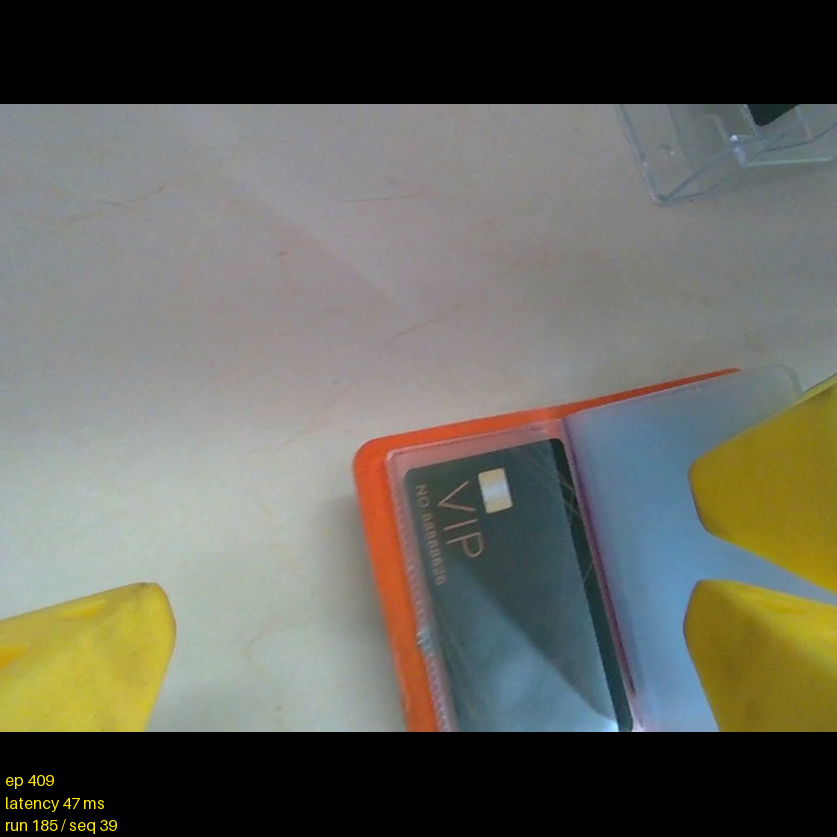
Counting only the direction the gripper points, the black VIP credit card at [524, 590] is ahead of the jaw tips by 3 cm.
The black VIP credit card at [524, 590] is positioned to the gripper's right.
